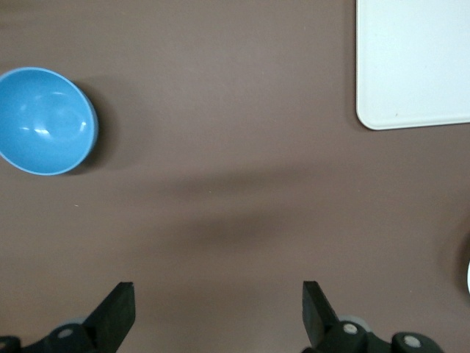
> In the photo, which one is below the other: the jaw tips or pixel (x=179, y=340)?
pixel (x=179, y=340)
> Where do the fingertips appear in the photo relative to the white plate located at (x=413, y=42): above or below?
below
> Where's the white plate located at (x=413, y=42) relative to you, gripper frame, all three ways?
right by 26.4 cm, up by 23.8 cm, forward by 26.4 cm
